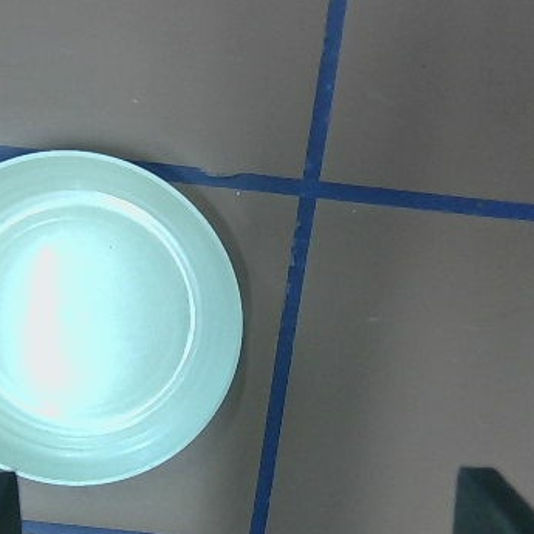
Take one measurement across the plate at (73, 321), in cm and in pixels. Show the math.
Actual size ≈ 19.7 cm
Opposite edges: (71, 152), (71, 483)
Size in the image = 483 − 152 = 331 px
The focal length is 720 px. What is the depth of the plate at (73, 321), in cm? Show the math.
Depth = focal length × actual size ÷ size in the image = 720 × 19.7 ÷ 331 = 42.9 cm
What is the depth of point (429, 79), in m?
0.406
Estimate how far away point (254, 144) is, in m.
0.416
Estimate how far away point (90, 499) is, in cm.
47.1
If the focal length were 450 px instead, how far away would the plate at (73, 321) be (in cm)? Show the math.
Depth = focal length × actual size ÷ size in the image = 450 × 19.7 ÷ 331 = 26.8 cm
